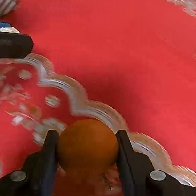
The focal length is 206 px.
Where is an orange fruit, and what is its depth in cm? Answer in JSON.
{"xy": [87, 142], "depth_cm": 10.1}
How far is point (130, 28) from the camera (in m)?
0.241
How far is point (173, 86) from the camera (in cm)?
18.6
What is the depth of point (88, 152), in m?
0.099
